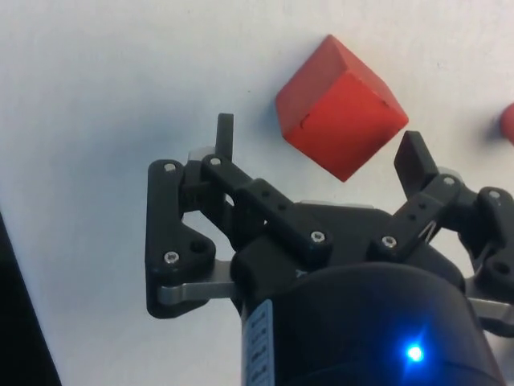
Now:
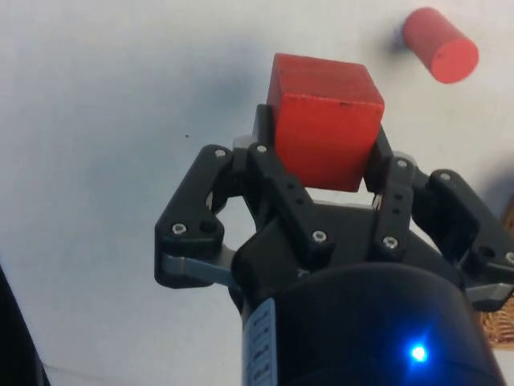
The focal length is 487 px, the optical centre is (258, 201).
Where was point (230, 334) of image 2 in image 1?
out of view
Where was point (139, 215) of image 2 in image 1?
hidden
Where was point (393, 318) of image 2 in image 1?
on the gripper
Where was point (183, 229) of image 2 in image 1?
moved
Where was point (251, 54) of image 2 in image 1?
hidden
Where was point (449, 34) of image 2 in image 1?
out of view
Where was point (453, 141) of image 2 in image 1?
out of view
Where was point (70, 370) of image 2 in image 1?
out of view
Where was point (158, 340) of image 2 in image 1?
out of view
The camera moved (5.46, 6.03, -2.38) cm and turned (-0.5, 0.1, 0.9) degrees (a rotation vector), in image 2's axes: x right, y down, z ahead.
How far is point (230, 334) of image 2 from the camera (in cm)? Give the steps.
In image 1: out of view, so can't triangulate
Estimated depth ≈ 52.4 cm
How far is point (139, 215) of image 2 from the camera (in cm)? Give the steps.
In image 1: hidden, so can't triangulate
Estimated depth ≈ 42.1 cm
